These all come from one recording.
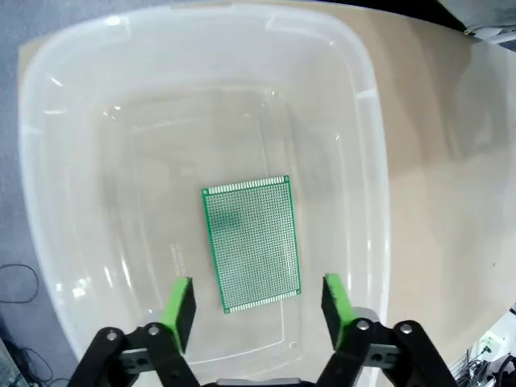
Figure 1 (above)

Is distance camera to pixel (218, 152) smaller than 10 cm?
no
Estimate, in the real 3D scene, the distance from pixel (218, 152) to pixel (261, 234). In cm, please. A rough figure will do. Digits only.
8
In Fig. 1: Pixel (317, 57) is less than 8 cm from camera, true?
no
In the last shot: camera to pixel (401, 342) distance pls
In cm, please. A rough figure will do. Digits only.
9
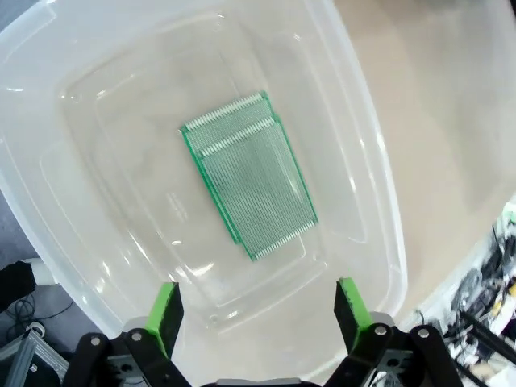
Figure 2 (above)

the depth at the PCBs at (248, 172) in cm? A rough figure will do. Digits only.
26
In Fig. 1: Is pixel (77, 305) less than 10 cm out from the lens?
no
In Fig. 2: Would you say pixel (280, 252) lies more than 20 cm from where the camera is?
yes
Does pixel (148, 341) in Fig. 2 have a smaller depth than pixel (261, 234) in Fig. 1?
yes
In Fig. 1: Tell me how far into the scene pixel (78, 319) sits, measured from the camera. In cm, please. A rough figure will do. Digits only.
14
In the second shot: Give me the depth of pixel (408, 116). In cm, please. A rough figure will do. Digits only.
31
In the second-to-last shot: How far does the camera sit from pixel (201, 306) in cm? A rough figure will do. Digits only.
26
